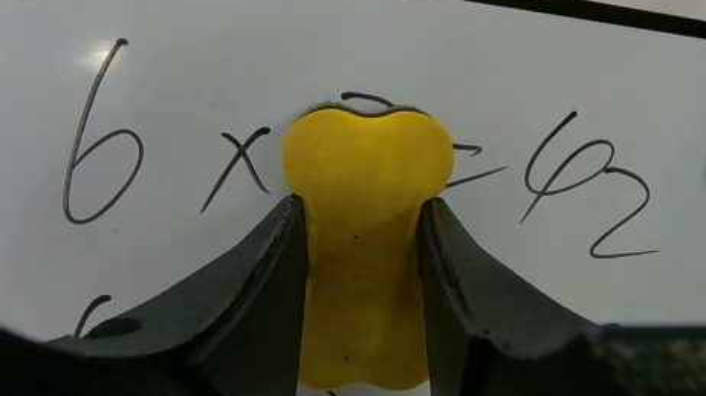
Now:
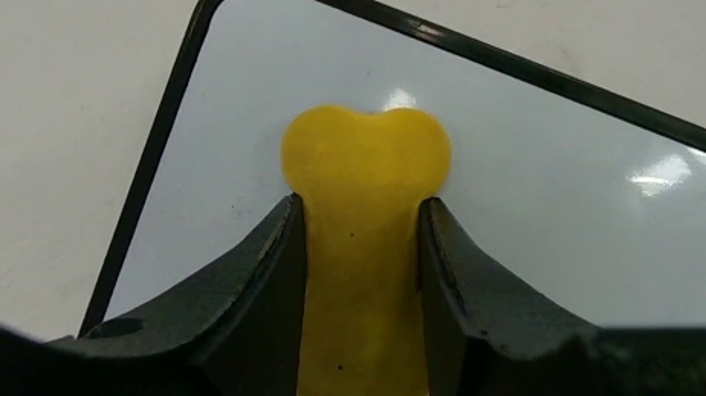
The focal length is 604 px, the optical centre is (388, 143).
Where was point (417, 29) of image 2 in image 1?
moved
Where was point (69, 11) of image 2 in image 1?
out of view
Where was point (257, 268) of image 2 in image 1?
on the gripper
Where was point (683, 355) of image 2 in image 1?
on the gripper
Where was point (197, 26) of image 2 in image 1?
moved
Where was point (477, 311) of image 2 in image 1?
on the gripper
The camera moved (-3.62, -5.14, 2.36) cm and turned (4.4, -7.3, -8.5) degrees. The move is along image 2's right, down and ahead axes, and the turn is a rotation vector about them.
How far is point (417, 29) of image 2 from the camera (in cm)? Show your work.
In image 1: it moved, so can't triangulate
Depth ≈ 15.2 cm
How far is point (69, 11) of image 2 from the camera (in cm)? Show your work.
In image 1: out of view, so can't triangulate
Depth ≈ 30.9 cm
